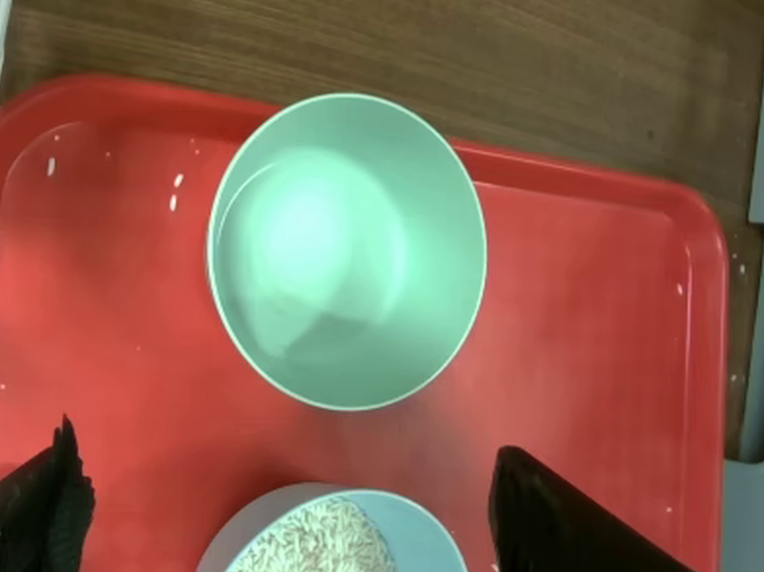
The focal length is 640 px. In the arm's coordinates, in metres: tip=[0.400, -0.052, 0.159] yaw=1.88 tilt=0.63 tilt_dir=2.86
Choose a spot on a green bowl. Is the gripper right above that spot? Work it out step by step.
Green bowl: pixel (348, 256)
Spot straight below the gripper: (126, 361)
Gap right in the image ≈ 0.098 m
Gap up in the image ≈ 0.045 m
Image right, in the arm's axes = (cos(yaw), sin(yaw)) = (cos(1.88), sin(1.88)) = (-0.304, 0.953)
Image up, in the arm's axes = (-sin(yaw), cos(yaw)) = (-0.953, -0.304)
Move = gap right × image right + gap up × image up = 0.098 × (-0.304, 0.953) + 0.045 × (-0.953, -0.304) = (-0.073, 0.080) m
New position = tip + move = (0.400, -0.052) + (-0.073, 0.080) = (0.327, 0.028) m
Length of the move = √((-0.073)² + 0.080²) = 0.108 m
Lined up (within 0.02 m)? 0.108 ≥ 0.02, so no
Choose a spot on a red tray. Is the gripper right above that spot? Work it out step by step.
Red tray: pixel (583, 379)
Spot straight below the gripper: (126, 361)
Gap right in the image ≈ 0.245 m
Gap up in the image ≈ -0.018 m
Image right, in the arm's axes = (cos(yaw), sin(yaw)) = (cos(1.88), sin(1.88)) = (-0.304, 0.953)
Image up, in the arm's axes = (-sin(yaw), cos(yaw)) = (-0.953, -0.304)
Move = gap right × image right + gap up × image up = 0.245 × (-0.304, 0.953) + (-0.018) × (-0.953, -0.304) = (-0.057, 0.239) m
New position = tip + move = (0.400, -0.052) + (-0.057, 0.239) = (0.343, 0.187) m
Length of the move = √((-0.057)² + 0.239²) = 0.246 m
Lined up (within 0.02 m)? 0.246 ≥ 0.02, so no
